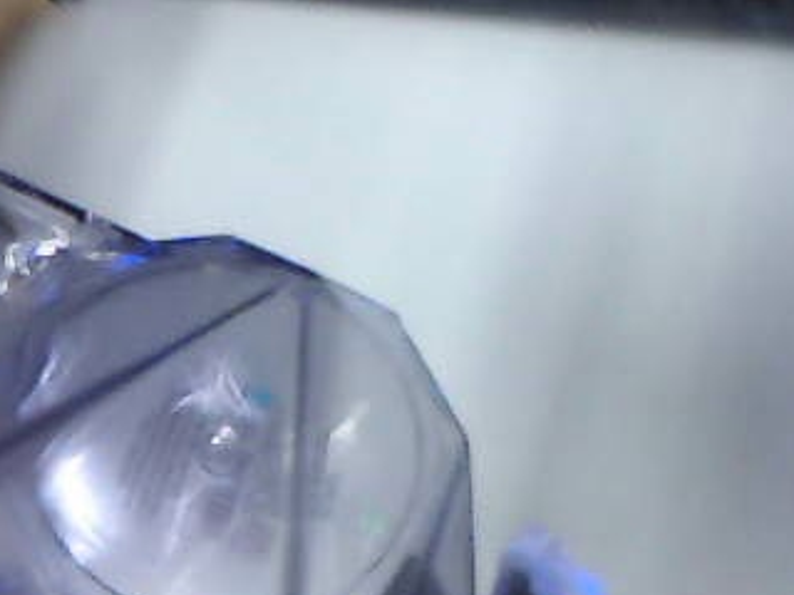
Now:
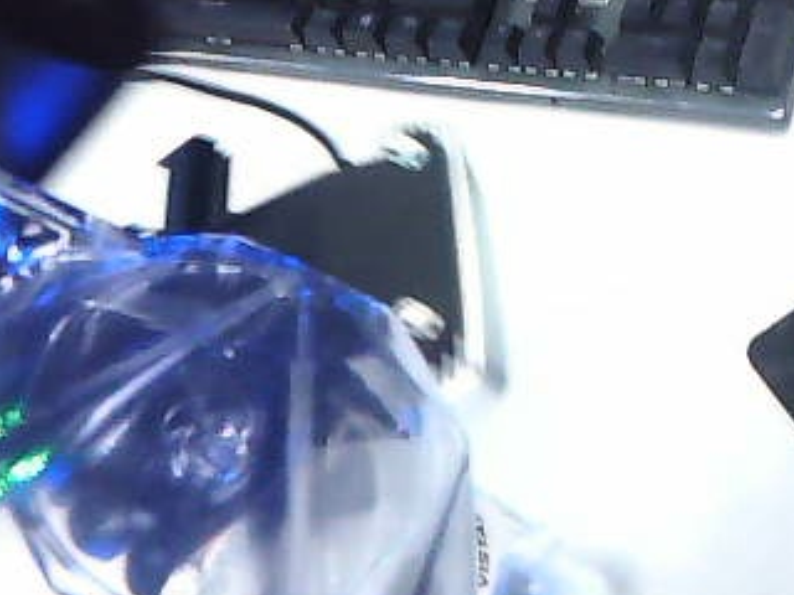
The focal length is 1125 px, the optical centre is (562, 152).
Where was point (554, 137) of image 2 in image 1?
[595, 65]
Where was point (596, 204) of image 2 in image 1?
[651, 157]
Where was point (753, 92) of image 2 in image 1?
out of view
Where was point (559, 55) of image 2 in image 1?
out of view
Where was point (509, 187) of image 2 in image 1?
[540, 135]
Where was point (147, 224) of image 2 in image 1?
[120, 189]
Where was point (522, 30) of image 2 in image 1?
out of view
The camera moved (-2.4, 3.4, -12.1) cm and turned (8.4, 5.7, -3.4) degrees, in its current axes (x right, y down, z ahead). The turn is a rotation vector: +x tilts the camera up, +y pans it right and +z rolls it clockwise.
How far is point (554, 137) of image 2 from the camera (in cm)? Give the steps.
In image 1: (595, 65)
Lens distortion: small
With the camera's turn undone = (595, 65) rotated by (-8.4, -5.7, 3.4) degrees = (483, 229)
Parallax in y = 229 - 137 = 92 px
Pixels from centre = 229 - 152 = 77 px
Depth = (focal length · move down - pixels from centre · move ahead) / parallax = (1125 · 3.4 - 77 · (-12.1)) / 92 = (3825 - (-931.7)) / 92 = 4756.7 / 92 = 51.7 cm
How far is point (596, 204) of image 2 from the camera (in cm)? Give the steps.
In image 1: (651, 157)
Lens distortion: small
With the camera's turn undone = (651, 157) rotated by (-8.4, -5.7, 3.4) degrees = (534, 325)
Parallax in y = 325 - 204 = 121 px
Pixels from centre = 325 - 152 = 173 px
Depth = (focal length · move down - pixels from centre · move ahead) / parallax = (1125 · 3.4 - 173 · (-12.1)) / 121 = (3825 - (-2093.3)) / 121 = 5918.3 / 121 = 48.9 cm
